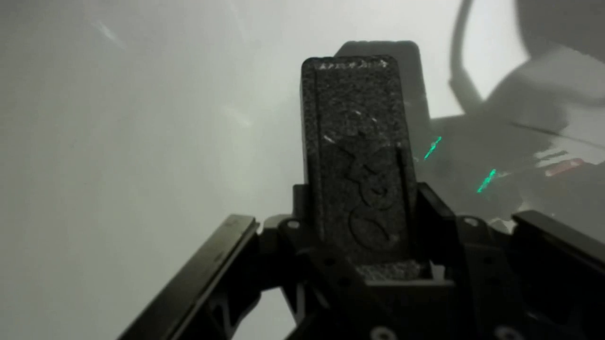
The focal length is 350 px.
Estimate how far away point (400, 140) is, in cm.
15.9
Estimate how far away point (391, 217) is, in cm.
14.7
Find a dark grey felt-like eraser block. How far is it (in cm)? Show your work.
Position in the image: (358, 155)
Opposite edges: (306, 163), (411, 157)
Span in pixels = √((411 − 306)² + (163 − 157)²) = 105 px
True span ≈ 4.8 cm
Depth = focal length × true span ÷ span in pixels = 350 × 4.8 ÷ 105 = 16.0 cm
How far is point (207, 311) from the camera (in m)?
0.086
